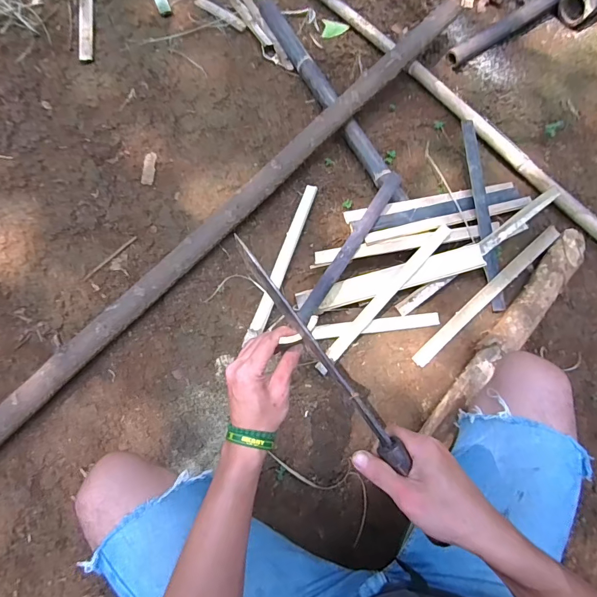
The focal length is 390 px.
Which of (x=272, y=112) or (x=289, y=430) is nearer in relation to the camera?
(x=289, y=430)

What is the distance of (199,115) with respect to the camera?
0.998 metres

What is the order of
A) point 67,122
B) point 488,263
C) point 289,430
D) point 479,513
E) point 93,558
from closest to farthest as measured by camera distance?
point 479,513 < point 93,558 < point 289,430 < point 488,263 < point 67,122

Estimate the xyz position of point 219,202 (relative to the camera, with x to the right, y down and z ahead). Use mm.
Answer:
(-191, -232, 941)

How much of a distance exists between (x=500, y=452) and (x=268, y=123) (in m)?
0.883

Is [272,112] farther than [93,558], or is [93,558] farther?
[272,112]

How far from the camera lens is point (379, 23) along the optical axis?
1072mm

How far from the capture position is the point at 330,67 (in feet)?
3.440

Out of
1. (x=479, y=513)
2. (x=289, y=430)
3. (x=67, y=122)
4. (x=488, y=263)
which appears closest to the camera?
(x=479, y=513)

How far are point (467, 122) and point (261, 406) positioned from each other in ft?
2.790

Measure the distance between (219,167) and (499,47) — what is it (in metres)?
0.809

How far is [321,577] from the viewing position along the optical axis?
530 mm

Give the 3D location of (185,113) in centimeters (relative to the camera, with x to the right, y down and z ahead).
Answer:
(-29.1, -47.6, 100.1)

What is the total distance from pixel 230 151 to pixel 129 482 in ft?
2.533

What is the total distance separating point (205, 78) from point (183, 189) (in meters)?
0.324

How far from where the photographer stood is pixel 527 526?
488 mm

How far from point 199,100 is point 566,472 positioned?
42.50 inches

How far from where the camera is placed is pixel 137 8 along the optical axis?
1079 millimetres

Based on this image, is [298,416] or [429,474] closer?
[429,474]

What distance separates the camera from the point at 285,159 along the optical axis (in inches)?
35.29

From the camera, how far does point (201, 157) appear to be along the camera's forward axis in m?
0.980

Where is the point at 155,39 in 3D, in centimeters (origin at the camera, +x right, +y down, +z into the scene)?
(-38.5, -69.7, 104.9)

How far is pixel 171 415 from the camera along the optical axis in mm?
817
